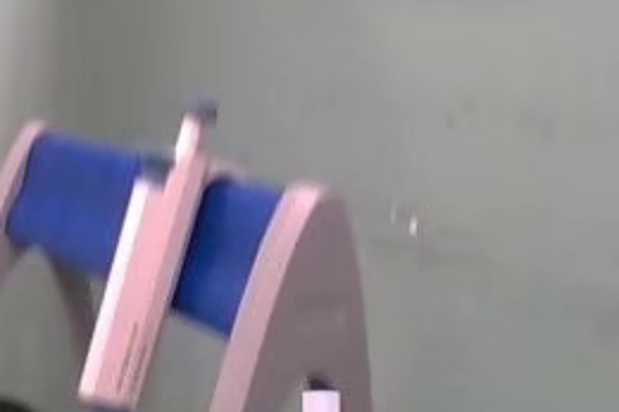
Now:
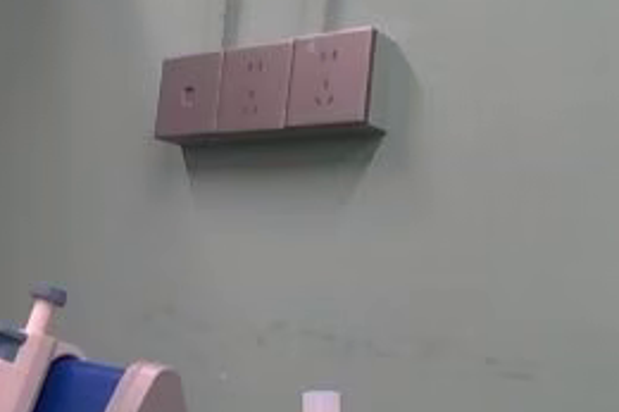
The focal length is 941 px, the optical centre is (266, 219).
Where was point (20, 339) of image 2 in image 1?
[169, 164]
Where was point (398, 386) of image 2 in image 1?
[605, 171]
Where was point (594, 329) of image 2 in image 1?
out of view
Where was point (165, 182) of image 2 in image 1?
out of view
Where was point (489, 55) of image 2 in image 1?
out of view
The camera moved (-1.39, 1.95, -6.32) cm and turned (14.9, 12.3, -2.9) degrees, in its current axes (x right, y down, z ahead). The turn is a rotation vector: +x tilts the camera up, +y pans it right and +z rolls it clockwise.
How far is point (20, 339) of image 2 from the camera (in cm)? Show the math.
Same point in image 1: (169, 164)
Lens distortion: small
Corrected for the turn = (169, 164) rotated by (-14.9, -12.3, 2.9) degrees = (-51, 405)
Shift in x = -51 - 20 = -71 px
Pixels from centre = -51 - 266 = -317 px
Depth = (focal length × move right - pixels from centre × move ahead) / shift = (941 × (-1.39) - (-317) × (-6.32)) / (-71) = (-1307.99 - 2003.44) / (-71) = -3311.43 / (-71) = 46.6 cm
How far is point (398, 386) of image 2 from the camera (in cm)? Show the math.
Same point in image 1: (605, 171)
Lens distortion: small
Corrected for the turn = (605, 171) rotated by (-14.9, -12.3, 2.9) degrees = (390, 427)
Shift in y = 427 - 386 = 41 px
Pixels from centre = 427 - 219 = 208 px
Depth = (focal length × move down - pixels from centre × move ahead) / shift = (941 × 1.95 - 208 × (-6.32)) / 41 = (1834.95 - (-1314.56)) / 41 = 3149.51 / 41 = 76.8 cm
